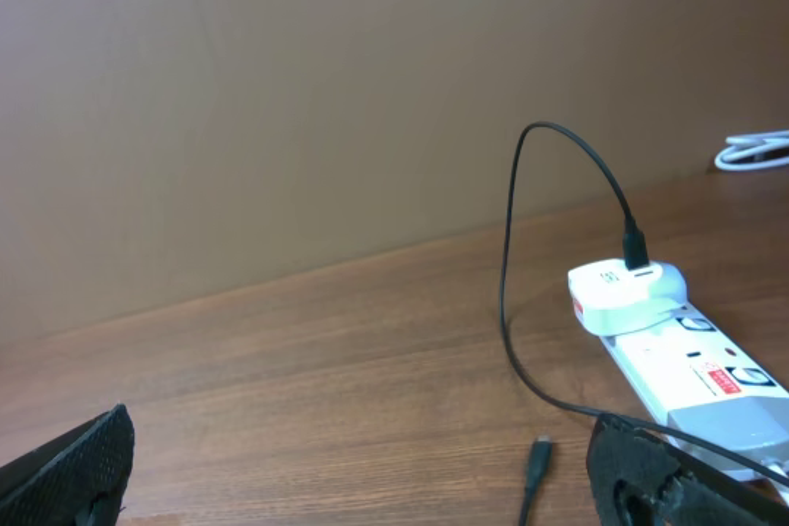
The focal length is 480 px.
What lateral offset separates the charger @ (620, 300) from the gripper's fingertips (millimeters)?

right by 172

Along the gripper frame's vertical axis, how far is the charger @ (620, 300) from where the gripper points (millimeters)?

down by 83

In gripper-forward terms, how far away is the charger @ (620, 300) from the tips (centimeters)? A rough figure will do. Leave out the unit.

21

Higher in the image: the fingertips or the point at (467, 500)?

the fingertips

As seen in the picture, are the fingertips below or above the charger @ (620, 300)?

below

